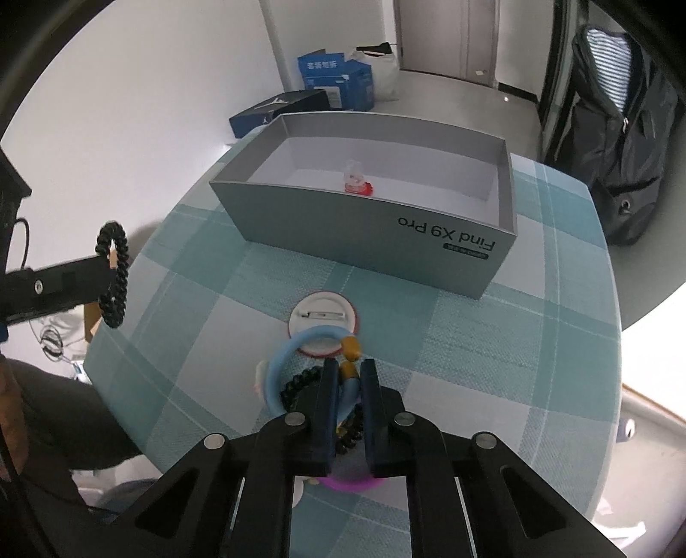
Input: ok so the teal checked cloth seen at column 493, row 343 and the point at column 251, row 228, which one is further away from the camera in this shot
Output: the point at column 251, row 228
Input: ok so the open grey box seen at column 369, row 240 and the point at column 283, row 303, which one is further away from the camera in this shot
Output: the point at column 283, row 303
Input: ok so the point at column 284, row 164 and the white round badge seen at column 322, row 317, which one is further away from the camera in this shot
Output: the point at column 284, row 164
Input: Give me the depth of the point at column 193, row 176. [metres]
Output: 0.820 m
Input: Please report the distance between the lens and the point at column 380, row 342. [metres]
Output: 0.148 m
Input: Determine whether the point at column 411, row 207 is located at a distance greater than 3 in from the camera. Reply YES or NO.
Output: YES
